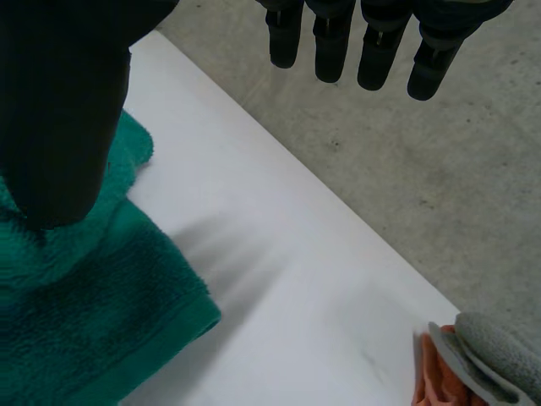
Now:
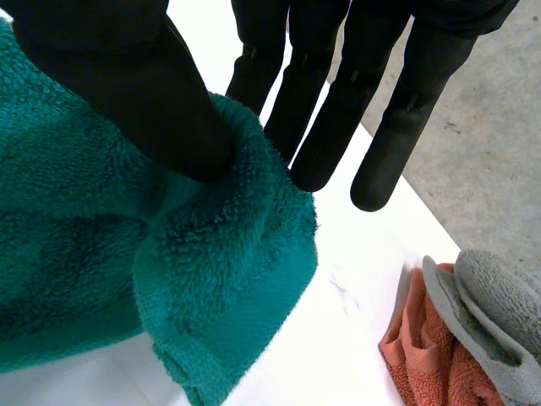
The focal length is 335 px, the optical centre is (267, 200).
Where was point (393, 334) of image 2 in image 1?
[420, 393]
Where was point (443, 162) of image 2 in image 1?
[424, 233]
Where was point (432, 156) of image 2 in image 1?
[414, 228]
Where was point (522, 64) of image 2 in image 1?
[468, 152]
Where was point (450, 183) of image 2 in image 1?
[433, 249]
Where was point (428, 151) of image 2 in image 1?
[410, 225]
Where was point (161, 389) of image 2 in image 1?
out of view
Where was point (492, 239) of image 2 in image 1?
[480, 294]
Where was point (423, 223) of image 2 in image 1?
[419, 289]
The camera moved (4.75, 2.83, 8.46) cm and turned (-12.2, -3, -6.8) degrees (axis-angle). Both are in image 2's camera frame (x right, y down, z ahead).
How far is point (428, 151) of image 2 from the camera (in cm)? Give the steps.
Same point in image 1: (410, 225)
Lens distortion: small
Without the rotation = (410, 225) rotated by (12.2, 3, 6.8) degrees = (432, 172)
Parallax in y = 172 − 151 = 21 px
Pixels from centre = 172 − 200 = -28 px
Depth = (focal length × move down − pixels from centre × move ahead) / parallax = (335 × 2.83 − (-28) × 8.46) / 21 = (948.05 − (-236.88)) / 21 = 1184.93 / 21 = 56.4 cm
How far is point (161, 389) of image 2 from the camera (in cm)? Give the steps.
Same point in image 1: out of view, so can't triangulate
Estimated depth ≈ 13.6 cm
